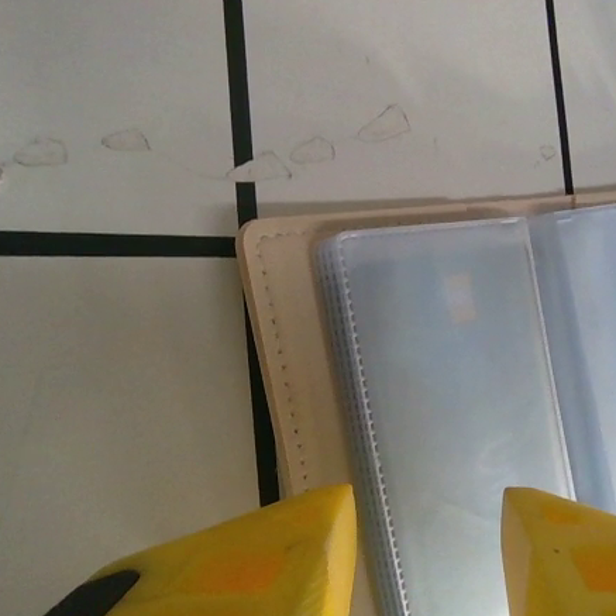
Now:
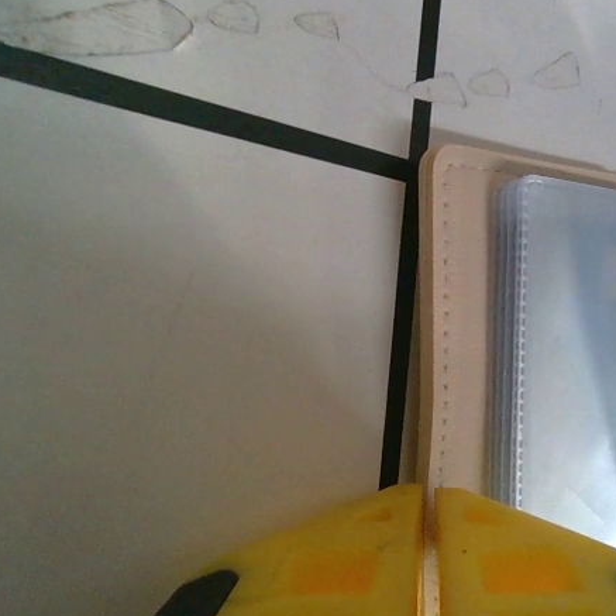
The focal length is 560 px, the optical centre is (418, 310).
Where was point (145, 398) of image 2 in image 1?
[10, 496]
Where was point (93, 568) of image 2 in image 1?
out of view
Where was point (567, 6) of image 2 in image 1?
[383, 63]
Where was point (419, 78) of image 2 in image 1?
[237, 163]
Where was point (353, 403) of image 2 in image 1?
[221, 462]
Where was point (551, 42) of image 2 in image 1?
[372, 100]
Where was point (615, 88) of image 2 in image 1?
[450, 124]
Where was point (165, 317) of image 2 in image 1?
[18, 423]
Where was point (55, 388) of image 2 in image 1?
out of view
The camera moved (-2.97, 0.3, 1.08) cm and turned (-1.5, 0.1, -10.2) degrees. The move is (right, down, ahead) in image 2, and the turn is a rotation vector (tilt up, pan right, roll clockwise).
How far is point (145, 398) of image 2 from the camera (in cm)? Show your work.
Same point in image 1: (10, 496)
Lens distortion: too large to triangulate
Depth by eye: about 7.3 cm
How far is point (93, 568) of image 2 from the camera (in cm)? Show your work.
Same point in image 1: out of view, so can't triangulate
Depth by eye: about 7.0 cm
